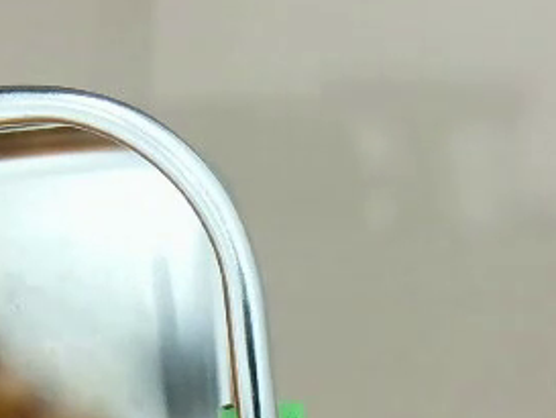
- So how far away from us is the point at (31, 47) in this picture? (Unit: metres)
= 0.329
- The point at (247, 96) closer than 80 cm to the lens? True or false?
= true
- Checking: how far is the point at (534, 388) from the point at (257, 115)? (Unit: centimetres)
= 16.4
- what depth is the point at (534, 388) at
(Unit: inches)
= 11.6
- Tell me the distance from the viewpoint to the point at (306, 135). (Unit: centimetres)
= 30.9
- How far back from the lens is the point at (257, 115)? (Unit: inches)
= 12.3
